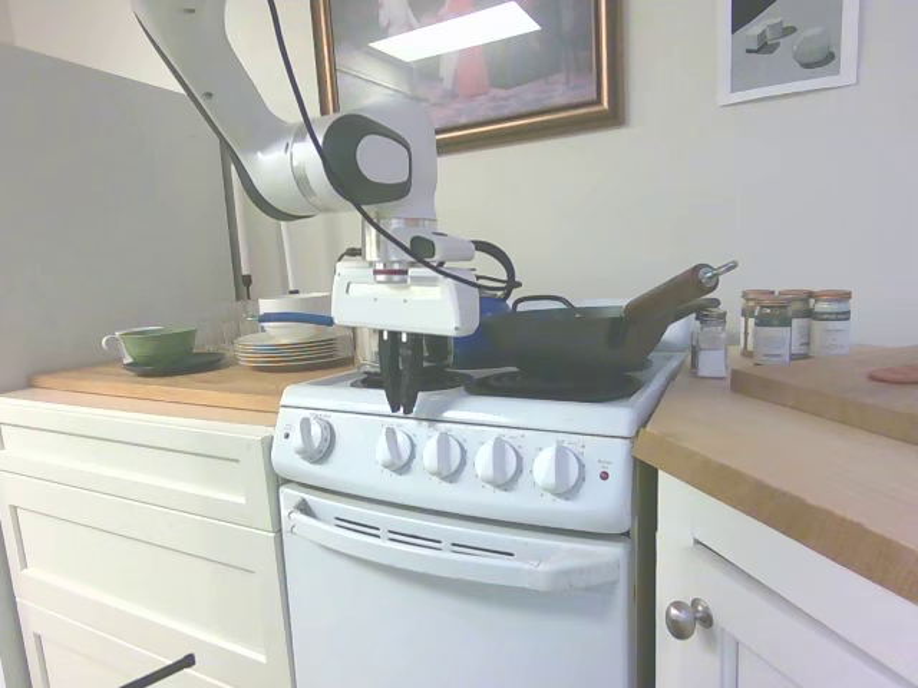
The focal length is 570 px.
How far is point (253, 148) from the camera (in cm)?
58.3
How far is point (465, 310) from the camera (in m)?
0.598
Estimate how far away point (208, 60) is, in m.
0.526
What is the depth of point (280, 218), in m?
0.632
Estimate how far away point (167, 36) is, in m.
0.482
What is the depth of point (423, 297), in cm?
62.1
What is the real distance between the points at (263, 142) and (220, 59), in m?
0.081
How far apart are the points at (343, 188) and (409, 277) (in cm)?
12.9
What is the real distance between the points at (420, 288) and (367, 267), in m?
0.081
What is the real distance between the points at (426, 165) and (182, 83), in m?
0.244
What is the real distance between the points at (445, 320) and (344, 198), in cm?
16.0
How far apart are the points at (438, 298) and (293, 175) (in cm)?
18.9
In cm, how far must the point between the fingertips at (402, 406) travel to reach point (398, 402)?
1.4
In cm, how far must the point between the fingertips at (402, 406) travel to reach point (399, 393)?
2.2
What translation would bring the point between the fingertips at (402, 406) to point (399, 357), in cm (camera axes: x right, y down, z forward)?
-0.1, -5.9, -2.0
